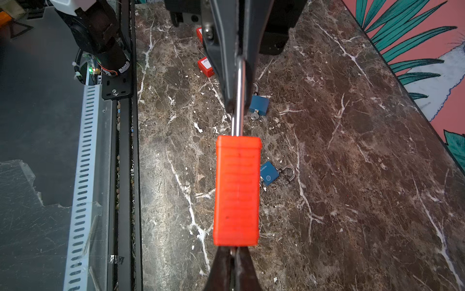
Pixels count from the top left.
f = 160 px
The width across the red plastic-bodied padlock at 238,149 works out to 0.8 in.
